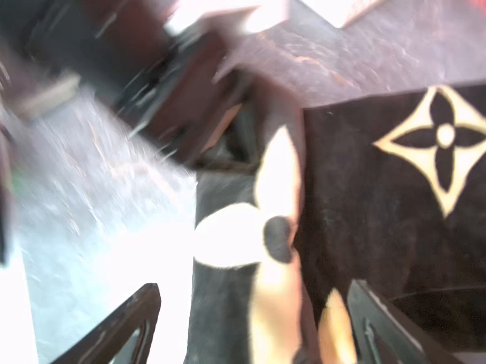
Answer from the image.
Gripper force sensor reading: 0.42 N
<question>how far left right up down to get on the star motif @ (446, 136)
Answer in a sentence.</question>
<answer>Pointing the fingers straight at the star motif @ (446, 136) calls for a shift of 218mm right and 26mm up.</answer>
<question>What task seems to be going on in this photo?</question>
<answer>The gripper seems to be reaching in to handle a dark patterned fabric.</answer>
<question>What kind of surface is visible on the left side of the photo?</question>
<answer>A shiny greyish surface</answer>
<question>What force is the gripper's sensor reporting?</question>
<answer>The gripper's sensor is reporting a force of 0.42 N.</answer>
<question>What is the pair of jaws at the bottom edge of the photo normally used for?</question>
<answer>They are normally used for grasping and holding objects.</answer>
